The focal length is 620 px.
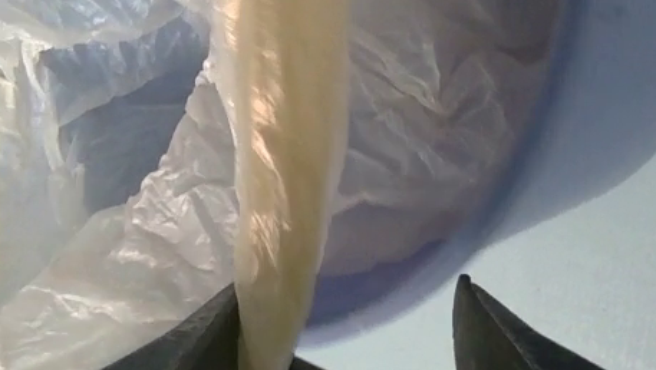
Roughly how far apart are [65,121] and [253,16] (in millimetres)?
188

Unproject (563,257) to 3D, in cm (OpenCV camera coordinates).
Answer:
(15.9, 4.9, 40.9)

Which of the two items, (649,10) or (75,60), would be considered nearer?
(75,60)

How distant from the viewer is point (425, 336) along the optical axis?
1.612ft

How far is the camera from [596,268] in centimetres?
39.4

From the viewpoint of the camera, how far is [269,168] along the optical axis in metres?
0.112

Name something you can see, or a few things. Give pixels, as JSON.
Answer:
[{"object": "yellow band", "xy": [277, 92]}]

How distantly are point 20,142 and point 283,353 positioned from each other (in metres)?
0.195

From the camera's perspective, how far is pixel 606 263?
39.0 centimetres

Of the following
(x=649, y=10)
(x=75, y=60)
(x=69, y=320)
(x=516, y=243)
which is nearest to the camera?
(x=69, y=320)

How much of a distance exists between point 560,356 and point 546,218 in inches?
13.45

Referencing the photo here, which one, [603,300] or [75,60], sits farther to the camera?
[603,300]

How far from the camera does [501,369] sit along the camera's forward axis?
91 mm

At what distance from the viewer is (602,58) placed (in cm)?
38.3

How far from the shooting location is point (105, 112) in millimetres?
275

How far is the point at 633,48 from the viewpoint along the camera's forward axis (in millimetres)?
370

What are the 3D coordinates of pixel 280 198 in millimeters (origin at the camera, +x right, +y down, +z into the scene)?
(-8, 3, 113)

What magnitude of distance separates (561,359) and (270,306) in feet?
0.174
